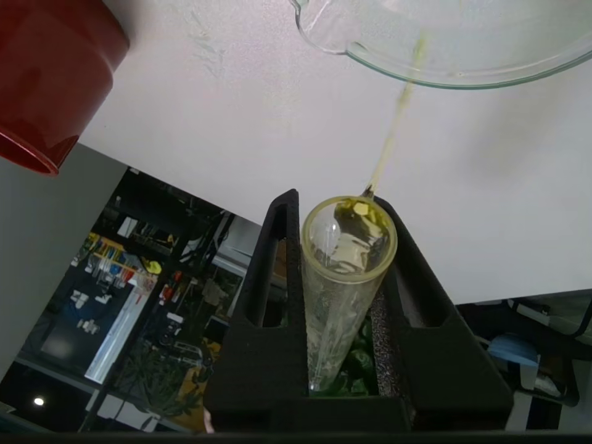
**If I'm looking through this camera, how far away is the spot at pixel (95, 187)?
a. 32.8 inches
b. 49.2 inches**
a. 32.8 inches

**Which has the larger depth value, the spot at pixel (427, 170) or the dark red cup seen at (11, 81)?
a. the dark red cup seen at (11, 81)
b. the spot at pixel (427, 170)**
b. the spot at pixel (427, 170)

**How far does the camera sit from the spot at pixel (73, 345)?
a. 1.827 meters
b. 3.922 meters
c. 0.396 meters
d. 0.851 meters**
b. 3.922 meters

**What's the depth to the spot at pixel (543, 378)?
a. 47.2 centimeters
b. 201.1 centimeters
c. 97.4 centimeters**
b. 201.1 centimeters

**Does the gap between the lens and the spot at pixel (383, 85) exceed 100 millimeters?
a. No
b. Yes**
b. Yes

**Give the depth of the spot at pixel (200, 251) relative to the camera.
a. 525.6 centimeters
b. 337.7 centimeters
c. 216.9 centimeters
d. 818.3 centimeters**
c. 216.9 centimeters

